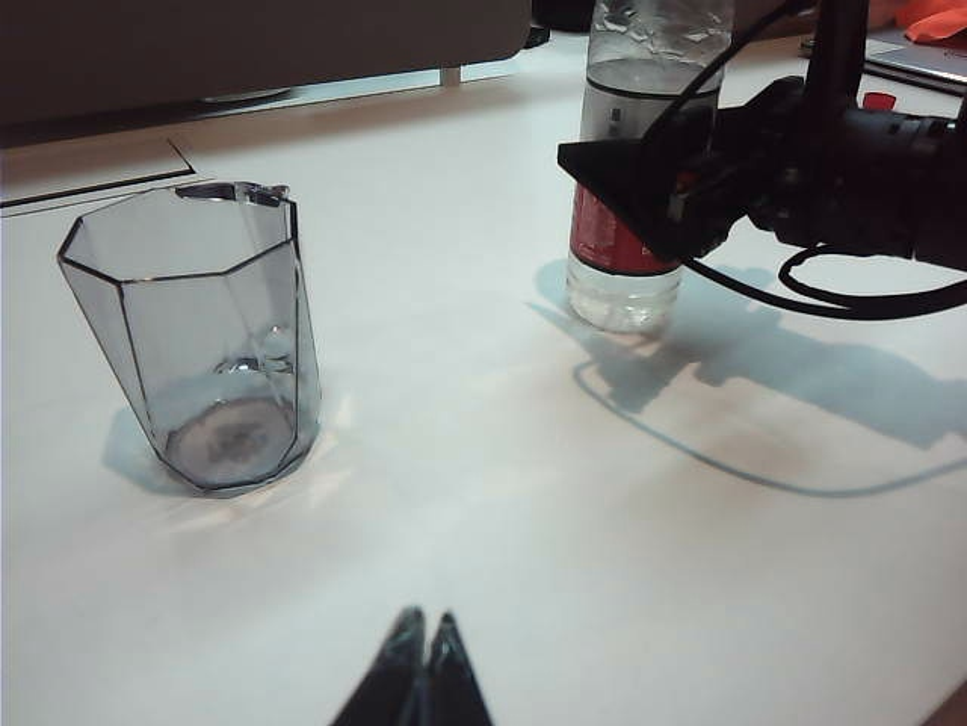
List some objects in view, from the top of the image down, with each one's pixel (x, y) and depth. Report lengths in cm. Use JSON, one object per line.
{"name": "silver laptop", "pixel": [942, 65], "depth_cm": 86.3}
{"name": "red bottle cap", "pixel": [871, 100], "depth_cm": 75.0}
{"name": "clear glass cup", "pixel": [194, 297], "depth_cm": 22.3}

